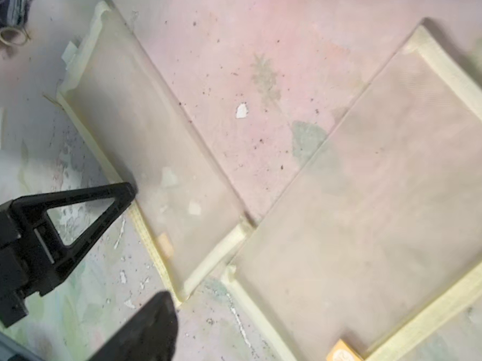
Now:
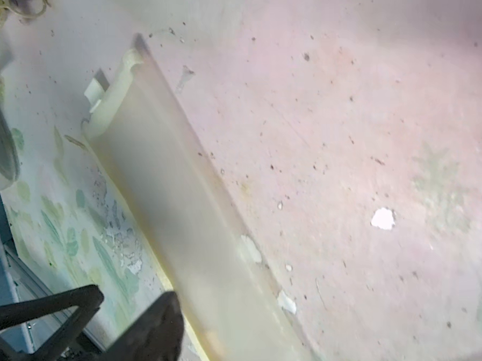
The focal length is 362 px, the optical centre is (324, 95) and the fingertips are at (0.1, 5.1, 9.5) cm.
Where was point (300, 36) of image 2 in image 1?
[190, 13]
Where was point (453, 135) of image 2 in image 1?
[265, 45]
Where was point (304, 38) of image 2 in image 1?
[192, 13]
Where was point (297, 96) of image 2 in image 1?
[191, 49]
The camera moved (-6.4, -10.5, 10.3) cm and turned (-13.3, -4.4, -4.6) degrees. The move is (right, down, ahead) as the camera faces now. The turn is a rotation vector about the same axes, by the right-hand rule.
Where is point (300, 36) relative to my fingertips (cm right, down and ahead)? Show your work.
Match in image 1: (190, 13)
Lens distortion: small
Corrected for the turn = (190, 13) rotated by (13.3, 4.4, 4.6) degrees = (222, -89)
Parallax in y = -89 - 36 = -125 px
Pixels from centre = -89 - 95 = -184 px
Depth = (focal length * move down - pixels from centre * move ahead) / parallax = (362 * (-10.5) - (-184) * 10.3) / (-125) = (-3801 - (-1895.2)) / (-125) = -1905.8 / (-125) = 15.2 cm
Right of the camera ~ -1.0 cm
Down from the camera ~ -2.3 cm
Offset = (right, down, depth) - fingertips = (-1.0, -2.3, 15.2) - (0.1, 5.1, 9.5) = (-1.1, -7.4, 5.7) cm
Between the fingers? no
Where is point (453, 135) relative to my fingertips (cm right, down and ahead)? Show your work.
Match in image 1: (265, 45)
Lens distortion: small
Corrected for the turn = (265, 45) rotated by (13.3, 4.4, 4.6) degrees = (298, -48)
Parallax in y = -48 - 135 = -183 px
Pixels from centre = -48 - 95 = -143 px
Depth = (focal length * move down - pixels from centre * move ahead) / parallax = (362 * (-10.5) - (-143) * 10.3) / (-183) = (-3801 - (-1472.9)) / (-183) = -2328.1 / (-183) = 12.7 cm
Right of the camera = (x - centre x) * depth / focal length = (453 - 324) * 12.7 / 362 = 4.5 cm
Down from the camera = (y - centre y) * depth / focal length = (135 - 95) * 12.7 / 362 = 1.4 cm
Offset = (right, down, depth) - fingertips = (4.5, 1.4, 12.7) - (0.1, 5.1, 9.5) = (4.4, -3.7, 3.2) cm
Between the fingers? no
